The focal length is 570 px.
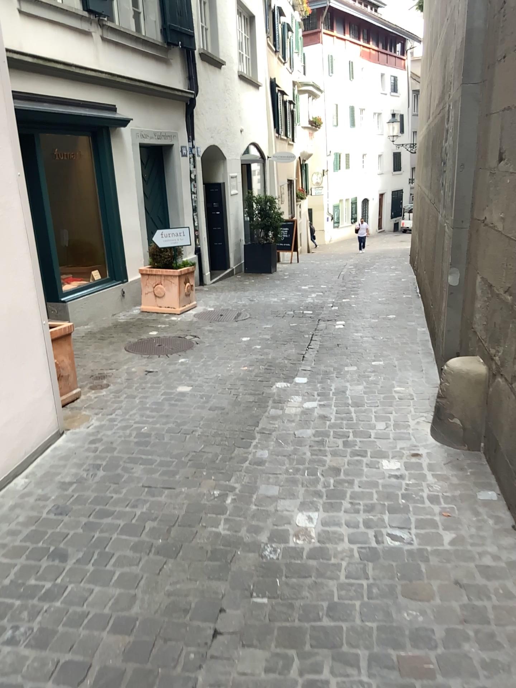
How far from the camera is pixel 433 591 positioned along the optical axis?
6.82 feet

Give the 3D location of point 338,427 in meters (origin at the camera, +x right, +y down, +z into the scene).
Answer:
(0.51, 0.57, 3.57)

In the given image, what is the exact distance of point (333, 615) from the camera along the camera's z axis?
6.58ft

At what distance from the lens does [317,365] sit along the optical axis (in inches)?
190

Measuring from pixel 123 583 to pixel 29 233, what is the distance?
193 centimetres

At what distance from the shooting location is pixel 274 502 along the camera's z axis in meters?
2.76

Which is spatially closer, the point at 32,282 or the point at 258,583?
the point at 258,583

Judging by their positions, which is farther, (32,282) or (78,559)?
(32,282)

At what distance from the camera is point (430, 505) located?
2.64 meters

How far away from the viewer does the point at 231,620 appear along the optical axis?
6.57 ft

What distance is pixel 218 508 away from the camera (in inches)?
107

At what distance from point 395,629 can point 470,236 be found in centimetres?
247

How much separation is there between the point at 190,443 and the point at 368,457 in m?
1.04

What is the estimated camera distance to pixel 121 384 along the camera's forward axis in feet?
14.5

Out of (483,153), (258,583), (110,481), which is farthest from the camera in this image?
(483,153)

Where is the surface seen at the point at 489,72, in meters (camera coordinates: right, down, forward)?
(1.33, -1.51, 3.27)

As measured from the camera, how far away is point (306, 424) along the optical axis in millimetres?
3643

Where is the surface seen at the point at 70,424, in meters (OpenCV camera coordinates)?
(-1.19, 0.56, 3.64)

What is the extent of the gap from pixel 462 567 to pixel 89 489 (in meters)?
1.79

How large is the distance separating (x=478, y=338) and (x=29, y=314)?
8.63ft

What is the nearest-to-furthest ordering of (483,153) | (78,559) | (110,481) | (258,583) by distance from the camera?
(258,583) → (78,559) → (110,481) → (483,153)

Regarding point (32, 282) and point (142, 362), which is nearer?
point (32, 282)

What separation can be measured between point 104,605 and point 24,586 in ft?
1.16
